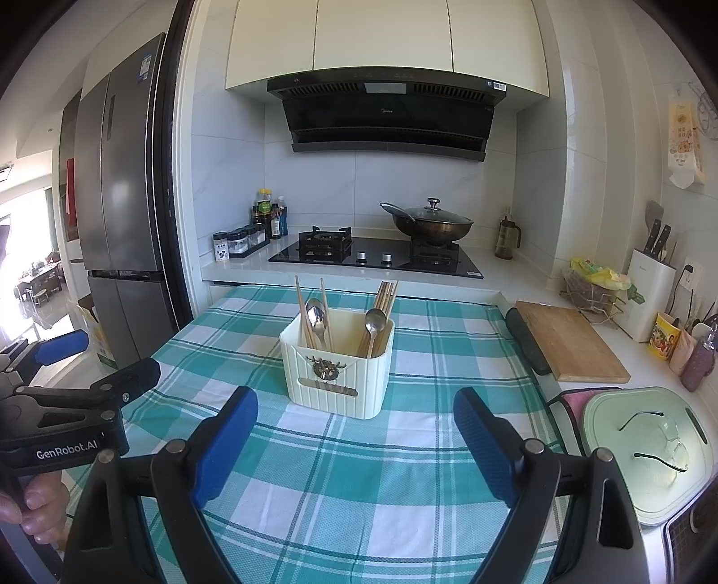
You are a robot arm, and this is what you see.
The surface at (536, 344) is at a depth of 19.3 inches.
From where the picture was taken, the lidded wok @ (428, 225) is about 34.7 inches away.
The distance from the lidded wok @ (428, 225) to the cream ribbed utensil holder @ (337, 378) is 27.0 inches.
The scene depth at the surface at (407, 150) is 41.2 inches.
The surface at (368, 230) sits 52.1 inches from the camera.
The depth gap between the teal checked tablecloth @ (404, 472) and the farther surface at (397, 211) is 17.7 inches.
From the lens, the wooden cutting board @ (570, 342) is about 18.2 inches away.
